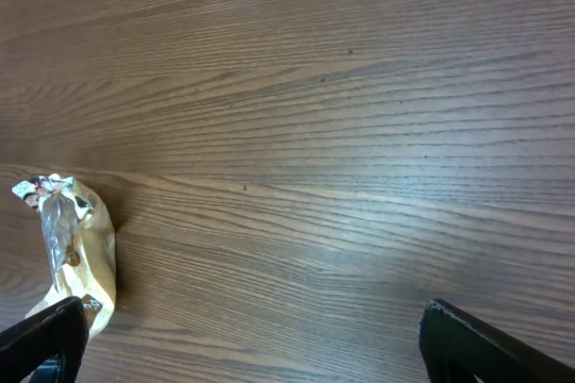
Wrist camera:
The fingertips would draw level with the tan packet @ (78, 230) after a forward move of 25 cm.
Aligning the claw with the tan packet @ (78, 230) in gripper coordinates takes 19 cm left and 12 cm down.
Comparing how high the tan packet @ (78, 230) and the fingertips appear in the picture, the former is higher.
